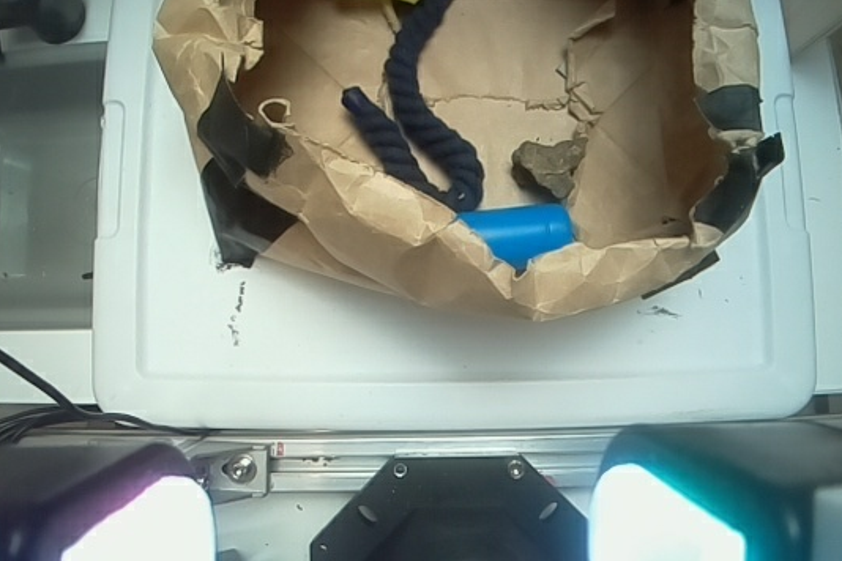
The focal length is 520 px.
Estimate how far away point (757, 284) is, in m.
0.278
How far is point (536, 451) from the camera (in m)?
0.274
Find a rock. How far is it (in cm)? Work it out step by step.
Position in the image: (546, 166)
Opposite edges: (513, 169), (574, 169)
Apparent size = 574 - 513 = 61 px
Physical size: about 3.5 cm
Depth = focal length * physical size / apparent size = 520 * 3.5 / 61 = 29.8 cm
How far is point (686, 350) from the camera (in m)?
0.276
